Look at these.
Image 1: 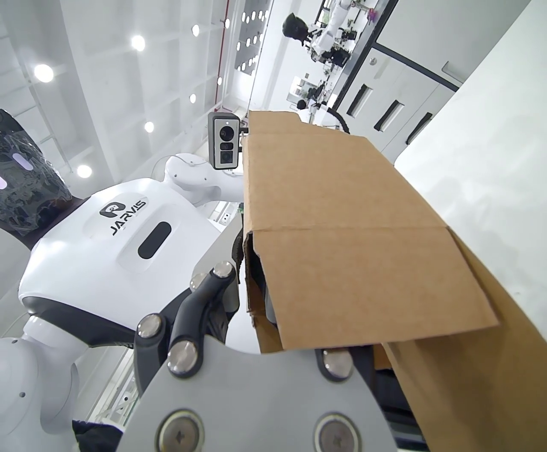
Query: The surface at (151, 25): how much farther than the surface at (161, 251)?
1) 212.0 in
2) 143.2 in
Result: 2
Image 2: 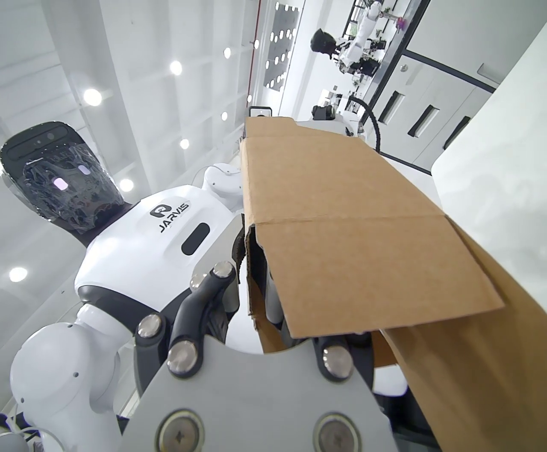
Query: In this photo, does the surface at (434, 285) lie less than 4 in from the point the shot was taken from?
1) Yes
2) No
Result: 1
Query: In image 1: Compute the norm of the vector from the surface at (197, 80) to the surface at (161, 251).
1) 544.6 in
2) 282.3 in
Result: 2
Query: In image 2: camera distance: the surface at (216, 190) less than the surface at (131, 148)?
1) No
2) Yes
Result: 2
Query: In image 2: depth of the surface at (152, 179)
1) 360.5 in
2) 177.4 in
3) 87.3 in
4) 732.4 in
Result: 2
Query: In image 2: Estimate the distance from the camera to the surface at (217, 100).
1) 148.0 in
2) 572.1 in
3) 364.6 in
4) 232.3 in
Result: 4
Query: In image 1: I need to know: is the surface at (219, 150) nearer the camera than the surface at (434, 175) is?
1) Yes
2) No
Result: 1
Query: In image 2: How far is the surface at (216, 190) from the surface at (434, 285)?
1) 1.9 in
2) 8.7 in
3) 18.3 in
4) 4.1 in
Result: 3
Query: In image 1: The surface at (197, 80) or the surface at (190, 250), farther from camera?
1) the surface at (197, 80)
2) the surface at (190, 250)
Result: 1
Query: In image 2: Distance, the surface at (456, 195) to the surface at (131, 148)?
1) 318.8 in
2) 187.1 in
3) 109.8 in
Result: 2
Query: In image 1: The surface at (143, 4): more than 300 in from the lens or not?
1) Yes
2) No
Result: 2
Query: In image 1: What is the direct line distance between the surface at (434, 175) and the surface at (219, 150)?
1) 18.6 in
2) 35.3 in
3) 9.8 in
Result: 1
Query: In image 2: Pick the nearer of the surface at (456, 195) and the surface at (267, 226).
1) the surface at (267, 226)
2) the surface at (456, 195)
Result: 1
